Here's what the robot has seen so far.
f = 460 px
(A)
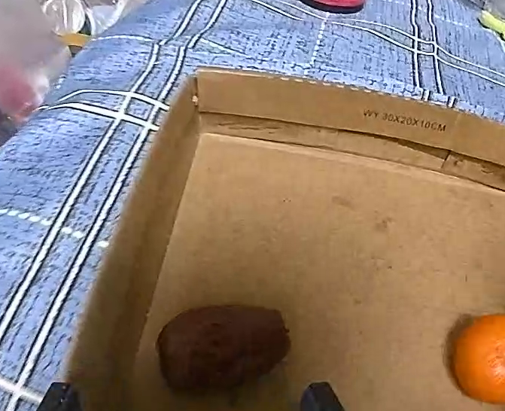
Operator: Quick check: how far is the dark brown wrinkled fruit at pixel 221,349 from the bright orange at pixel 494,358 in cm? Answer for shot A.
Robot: 9.9 centimeters
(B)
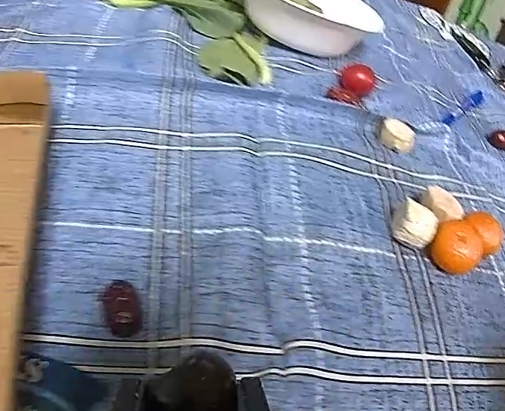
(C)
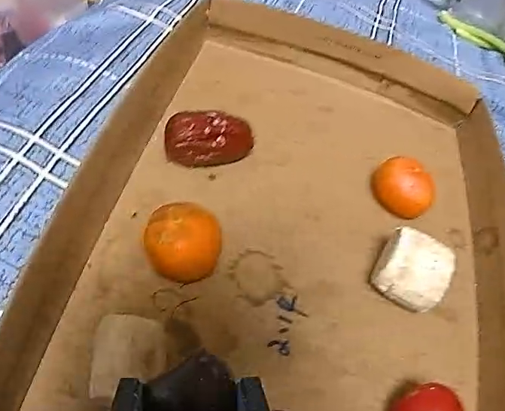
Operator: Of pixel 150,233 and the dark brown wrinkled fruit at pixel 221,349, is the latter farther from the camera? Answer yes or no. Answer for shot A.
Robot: no
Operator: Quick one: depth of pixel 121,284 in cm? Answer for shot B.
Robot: 21.0 centimeters
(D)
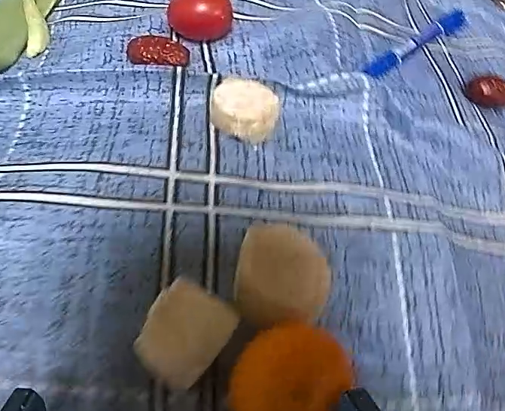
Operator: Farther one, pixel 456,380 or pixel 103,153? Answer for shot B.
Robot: pixel 103,153
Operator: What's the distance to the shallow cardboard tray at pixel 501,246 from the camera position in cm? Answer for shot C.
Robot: 22.7 centimeters
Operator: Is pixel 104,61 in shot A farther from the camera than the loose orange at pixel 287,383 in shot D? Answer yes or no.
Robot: yes
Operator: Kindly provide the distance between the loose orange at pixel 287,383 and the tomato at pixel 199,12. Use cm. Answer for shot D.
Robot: 17.8 centimeters
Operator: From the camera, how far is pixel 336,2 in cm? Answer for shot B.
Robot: 46.4 centimeters
